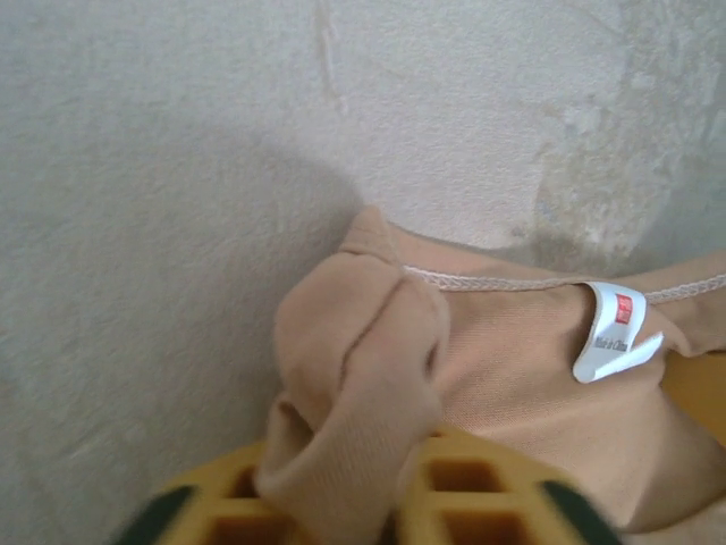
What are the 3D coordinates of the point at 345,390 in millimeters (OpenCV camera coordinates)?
(-2, 18, 66)

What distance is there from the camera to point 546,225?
125mm

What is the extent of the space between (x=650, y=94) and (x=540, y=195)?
2.38 inches

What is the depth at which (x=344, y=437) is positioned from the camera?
0.062m

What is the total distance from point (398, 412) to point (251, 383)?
35 mm

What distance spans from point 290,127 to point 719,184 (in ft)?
0.583

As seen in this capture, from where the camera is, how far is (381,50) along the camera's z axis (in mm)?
93

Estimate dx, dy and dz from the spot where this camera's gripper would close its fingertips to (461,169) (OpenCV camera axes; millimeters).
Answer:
(24, -58, 13)

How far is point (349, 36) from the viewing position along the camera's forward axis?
3.50 inches

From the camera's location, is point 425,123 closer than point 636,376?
Yes

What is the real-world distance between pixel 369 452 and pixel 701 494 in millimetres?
145

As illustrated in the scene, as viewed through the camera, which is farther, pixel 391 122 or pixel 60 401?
pixel 391 122

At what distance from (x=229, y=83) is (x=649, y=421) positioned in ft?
0.488

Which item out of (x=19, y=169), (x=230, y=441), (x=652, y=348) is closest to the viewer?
(x=19, y=169)

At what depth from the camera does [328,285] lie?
0.259 feet

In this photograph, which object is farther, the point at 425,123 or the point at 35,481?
the point at 425,123

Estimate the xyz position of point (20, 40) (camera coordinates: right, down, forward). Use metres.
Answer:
(-0.049, -0.033, 0.064)

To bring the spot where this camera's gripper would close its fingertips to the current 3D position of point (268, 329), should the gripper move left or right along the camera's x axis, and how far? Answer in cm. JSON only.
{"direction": "left", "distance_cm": 1.9}

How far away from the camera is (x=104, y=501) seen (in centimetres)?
7.7

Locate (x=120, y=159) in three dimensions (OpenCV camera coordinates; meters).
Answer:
(-0.039, -0.018, 0.072)

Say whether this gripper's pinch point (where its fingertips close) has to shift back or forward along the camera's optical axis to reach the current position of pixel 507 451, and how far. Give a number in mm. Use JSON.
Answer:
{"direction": "back", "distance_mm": 22}

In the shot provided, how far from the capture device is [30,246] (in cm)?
6.8

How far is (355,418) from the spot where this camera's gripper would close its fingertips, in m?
0.034

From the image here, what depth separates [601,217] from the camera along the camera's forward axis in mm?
137

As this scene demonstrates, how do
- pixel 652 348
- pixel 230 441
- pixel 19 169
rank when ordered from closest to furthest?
pixel 19 169, pixel 230 441, pixel 652 348

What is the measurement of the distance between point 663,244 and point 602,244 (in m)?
0.037

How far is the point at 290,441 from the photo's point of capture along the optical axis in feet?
0.227
